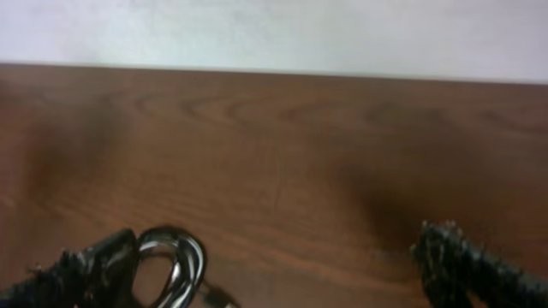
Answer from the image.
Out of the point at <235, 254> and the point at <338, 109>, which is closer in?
The point at <235, 254>, by the look of it.
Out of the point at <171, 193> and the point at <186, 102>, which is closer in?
The point at <171, 193>, by the look of it.
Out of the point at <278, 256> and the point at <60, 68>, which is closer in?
The point at <278, 256>, by the look of it.
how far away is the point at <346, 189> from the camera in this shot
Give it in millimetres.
The camera is 375 millimetres from the point at <346, 189>.
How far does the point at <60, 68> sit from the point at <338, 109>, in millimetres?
About 686 millimetres, straight-line.
